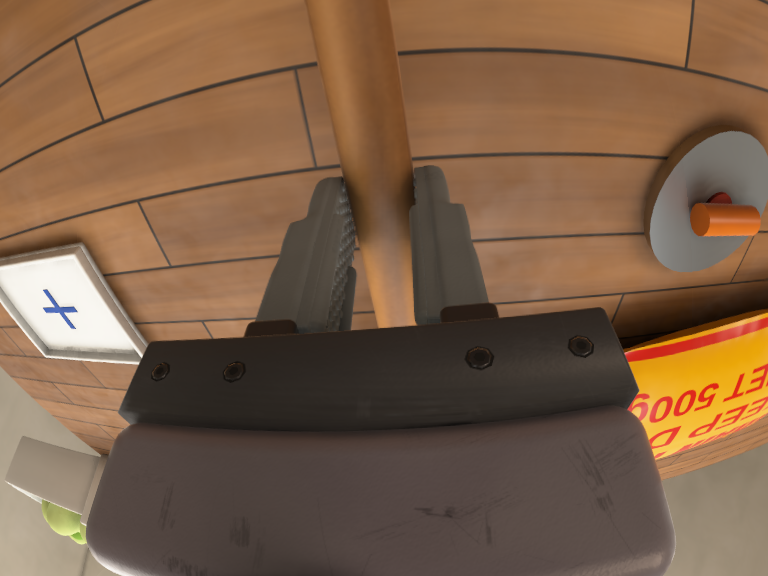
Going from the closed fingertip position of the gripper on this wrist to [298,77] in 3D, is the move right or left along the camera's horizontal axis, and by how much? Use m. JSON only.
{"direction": "left", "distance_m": 0.043}

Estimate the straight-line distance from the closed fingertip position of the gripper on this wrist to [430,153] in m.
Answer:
0.075

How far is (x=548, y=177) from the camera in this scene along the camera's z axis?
0.213m

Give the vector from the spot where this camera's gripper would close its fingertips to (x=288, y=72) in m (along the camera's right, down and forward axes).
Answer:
(-0.048, -0.077, 0.025)

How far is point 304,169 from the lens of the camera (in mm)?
215

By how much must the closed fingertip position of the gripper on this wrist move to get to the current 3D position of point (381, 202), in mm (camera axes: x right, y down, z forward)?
(-1, 3, -15)

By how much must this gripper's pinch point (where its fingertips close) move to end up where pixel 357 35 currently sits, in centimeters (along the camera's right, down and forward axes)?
(-0.7, -3.9, -5.4)

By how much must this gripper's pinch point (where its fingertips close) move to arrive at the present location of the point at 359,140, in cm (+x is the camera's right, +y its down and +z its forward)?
(-0.8, -1.4, -3.0)

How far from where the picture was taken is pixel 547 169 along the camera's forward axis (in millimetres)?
210

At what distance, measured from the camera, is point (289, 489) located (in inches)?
1.92

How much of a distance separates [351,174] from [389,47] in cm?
4.5

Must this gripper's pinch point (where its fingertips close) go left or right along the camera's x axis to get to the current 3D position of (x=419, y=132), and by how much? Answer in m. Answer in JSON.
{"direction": "right", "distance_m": 0.019}

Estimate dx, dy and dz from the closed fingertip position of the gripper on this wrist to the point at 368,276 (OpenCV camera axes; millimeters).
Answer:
(-6, 28, 17)

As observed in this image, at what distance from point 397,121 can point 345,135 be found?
17mm

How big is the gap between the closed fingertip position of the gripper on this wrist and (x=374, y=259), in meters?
0.023

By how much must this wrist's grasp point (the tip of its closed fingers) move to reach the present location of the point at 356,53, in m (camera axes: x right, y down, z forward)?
(-0.008, -0.035, -0.051)

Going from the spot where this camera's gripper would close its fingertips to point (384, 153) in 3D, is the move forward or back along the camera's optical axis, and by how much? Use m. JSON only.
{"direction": "back", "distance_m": 0.027}

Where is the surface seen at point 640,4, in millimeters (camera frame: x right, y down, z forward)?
(134, -148, 135)

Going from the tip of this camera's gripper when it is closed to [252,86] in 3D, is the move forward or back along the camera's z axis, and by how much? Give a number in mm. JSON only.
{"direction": "forward", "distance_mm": 30}

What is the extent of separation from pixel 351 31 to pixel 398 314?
11.7 centimetres
